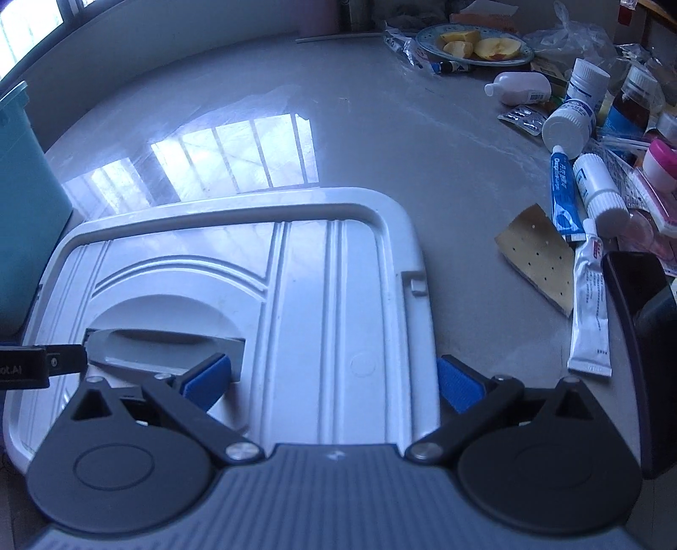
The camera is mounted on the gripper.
Estimate depth: the white tube at (x=590, y=313). About 16.9 cm.
Quick sanity check: the white bin lid at (x=305, y=275) more than 9 cm out from the camera? Yep.
Does the spot at pixel (x=409, y=523) lie farther from the camera than the blue tube at (x=561, y=191)? Nope.
How far is the spot at pixel (x=113, y=484) from me, looking through this camera? About 3.8 cm.
Along the viewing direction, how far away is the spot at pixel (x=122, y=59)? About 55.7 cm.
